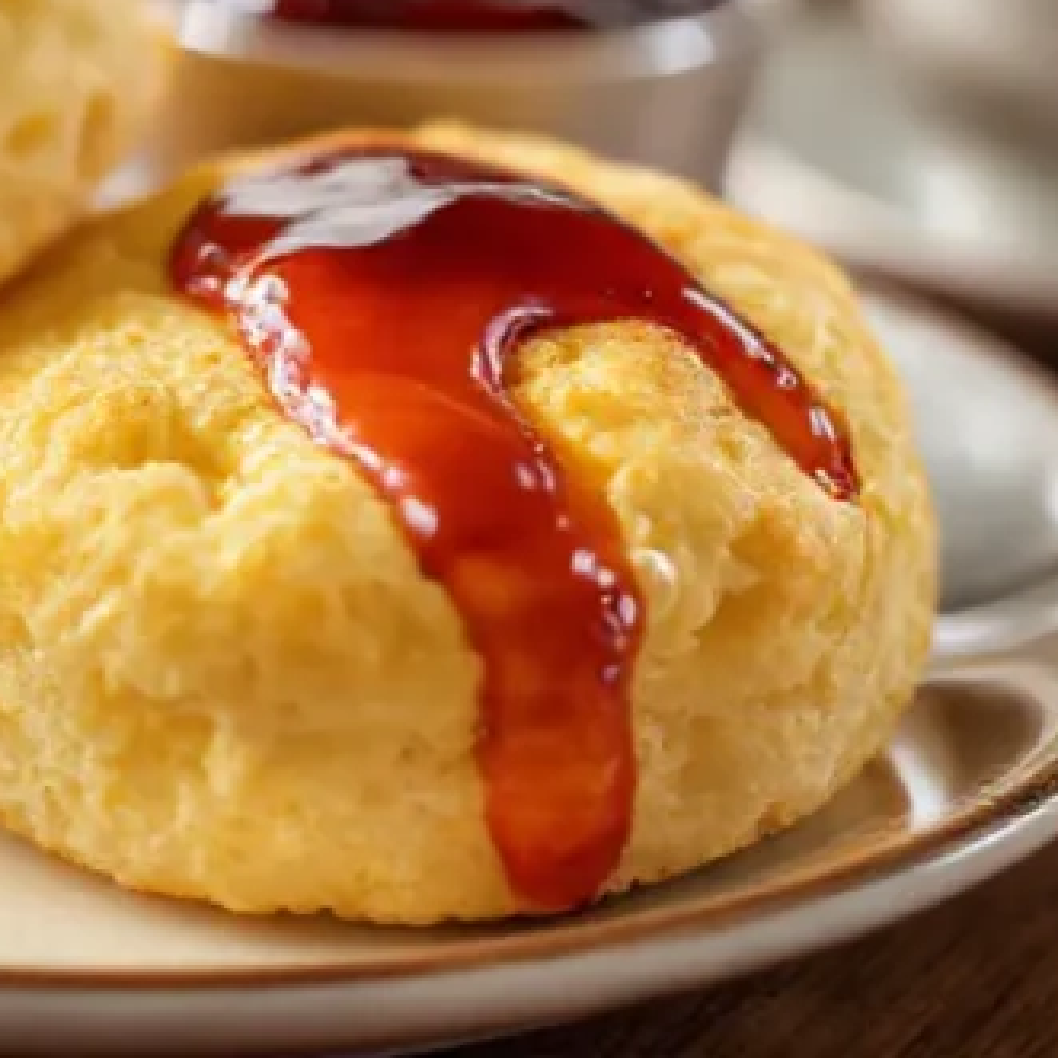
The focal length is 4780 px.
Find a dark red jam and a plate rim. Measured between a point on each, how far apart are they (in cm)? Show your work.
Dark red jam: at (465, 461), depth ≈ 32.8 cm
Plate rim: at (429, 960), depth ≈ 30.8 cm
Difference across the image ≈ 3.1 cm
Depth difference = 32.8 - 30.8 = 2.0 cm
Distance = √(difference across the image² + depth difference²) = √(3.1² + 2.0²) = 3.7 cm
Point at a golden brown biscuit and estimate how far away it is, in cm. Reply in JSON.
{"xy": [314, 618], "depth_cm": 32.2}
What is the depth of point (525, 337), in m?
0.344
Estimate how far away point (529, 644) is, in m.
0.323
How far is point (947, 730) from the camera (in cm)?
36.0
